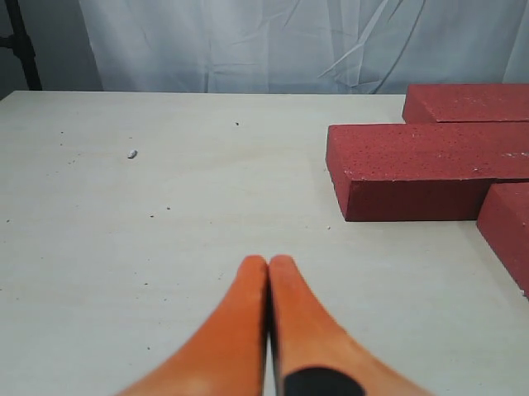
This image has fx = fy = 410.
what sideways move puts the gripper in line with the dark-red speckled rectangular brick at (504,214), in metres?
0.207 right
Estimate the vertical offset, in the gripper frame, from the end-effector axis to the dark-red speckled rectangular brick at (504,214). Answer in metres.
0.082 down
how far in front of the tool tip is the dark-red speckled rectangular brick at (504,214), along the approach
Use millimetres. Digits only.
221
